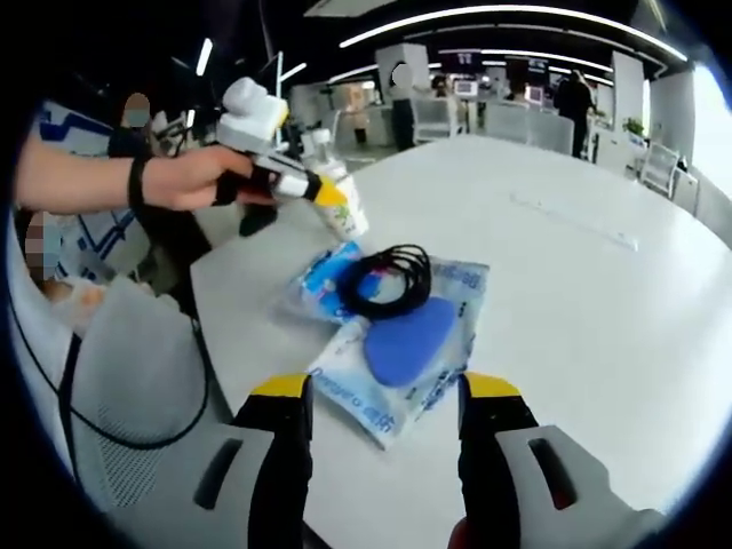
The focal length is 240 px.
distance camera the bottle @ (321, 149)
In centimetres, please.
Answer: 34.0 centimetres.
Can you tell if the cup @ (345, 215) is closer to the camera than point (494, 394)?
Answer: No.
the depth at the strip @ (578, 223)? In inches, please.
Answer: 13.2 inches.
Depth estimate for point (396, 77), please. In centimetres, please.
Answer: 276.5 centimetres.
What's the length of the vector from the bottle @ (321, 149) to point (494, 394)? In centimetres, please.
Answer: 37.6 centimetres.
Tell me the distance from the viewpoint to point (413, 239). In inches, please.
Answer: 14.5 inches.
